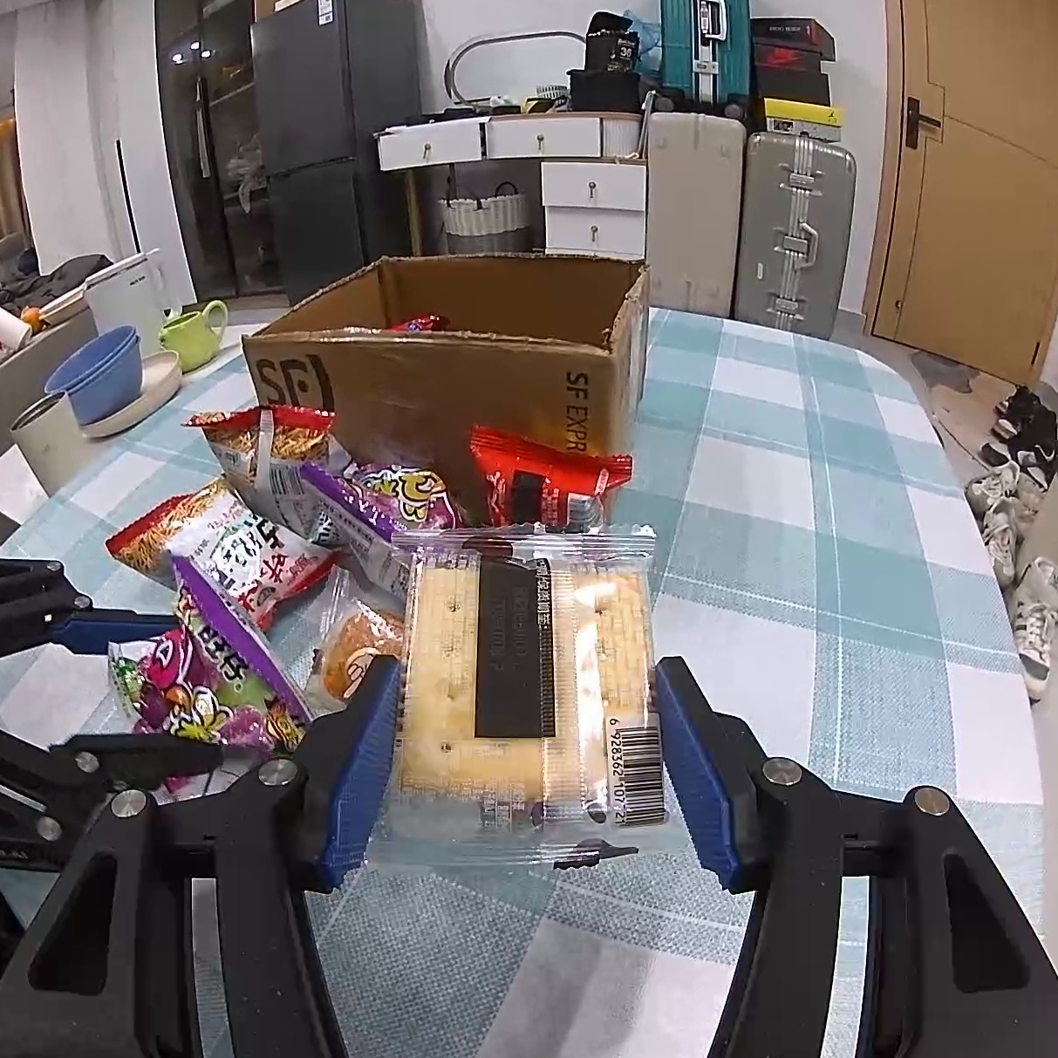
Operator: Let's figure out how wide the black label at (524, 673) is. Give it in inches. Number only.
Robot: 0.7
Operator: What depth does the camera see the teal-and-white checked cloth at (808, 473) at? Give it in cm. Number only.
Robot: 35.6
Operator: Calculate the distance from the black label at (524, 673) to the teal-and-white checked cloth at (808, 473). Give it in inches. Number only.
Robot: 12.9
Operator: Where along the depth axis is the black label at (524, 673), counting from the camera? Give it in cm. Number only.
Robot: 11.5
